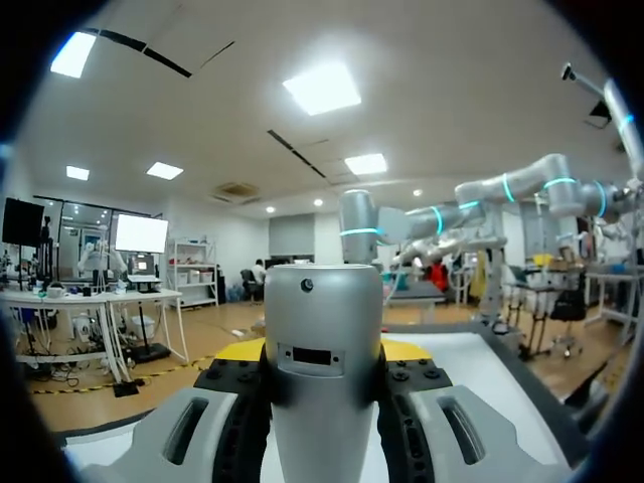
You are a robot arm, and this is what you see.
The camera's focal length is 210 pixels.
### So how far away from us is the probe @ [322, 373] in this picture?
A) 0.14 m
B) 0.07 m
B)

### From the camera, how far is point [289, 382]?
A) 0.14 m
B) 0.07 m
B)

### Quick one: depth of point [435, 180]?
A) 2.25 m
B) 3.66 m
B)

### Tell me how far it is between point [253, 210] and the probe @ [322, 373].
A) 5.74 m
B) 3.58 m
A)

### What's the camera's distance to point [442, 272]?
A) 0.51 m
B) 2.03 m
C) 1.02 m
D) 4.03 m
D)

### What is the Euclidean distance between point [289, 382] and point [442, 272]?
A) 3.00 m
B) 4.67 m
B)

